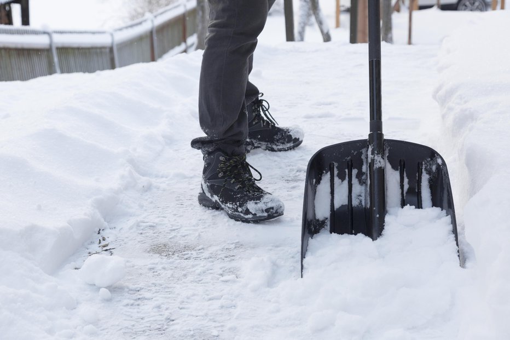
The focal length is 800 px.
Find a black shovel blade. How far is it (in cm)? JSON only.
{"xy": [352, 186], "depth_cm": 227.6}
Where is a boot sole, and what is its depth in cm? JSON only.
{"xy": [232, 215], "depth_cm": 252.1}
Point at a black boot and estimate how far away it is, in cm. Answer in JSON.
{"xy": [236, 190], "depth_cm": 253.9}
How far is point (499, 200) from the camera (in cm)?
198.3
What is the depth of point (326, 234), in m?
2.233
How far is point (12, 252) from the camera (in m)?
2.122
